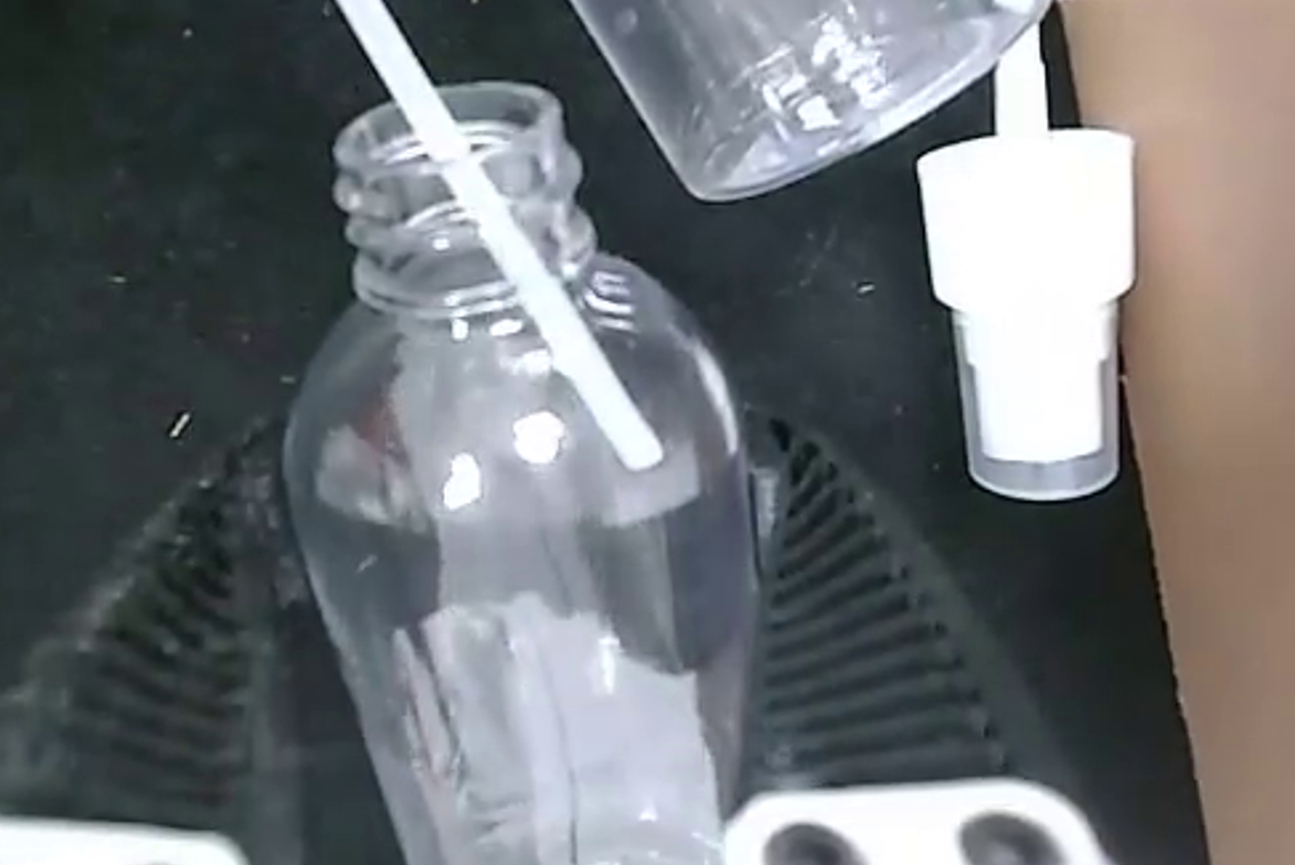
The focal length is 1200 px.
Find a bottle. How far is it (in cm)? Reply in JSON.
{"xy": [538, 605], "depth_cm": 11.3}
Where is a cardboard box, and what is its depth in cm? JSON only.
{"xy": [1259, 59], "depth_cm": 10.7}
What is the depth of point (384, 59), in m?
0.141
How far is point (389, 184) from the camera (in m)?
0.111
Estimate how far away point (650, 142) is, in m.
0.145
